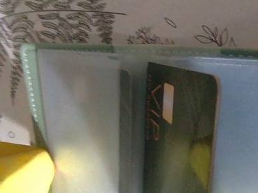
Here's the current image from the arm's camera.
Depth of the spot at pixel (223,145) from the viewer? 82 mm
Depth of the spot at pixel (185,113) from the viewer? 70 mm
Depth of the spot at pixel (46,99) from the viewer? 150 mm
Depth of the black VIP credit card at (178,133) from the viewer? 74 mm
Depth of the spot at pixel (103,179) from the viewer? 127 mm
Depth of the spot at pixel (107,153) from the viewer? 123 mm
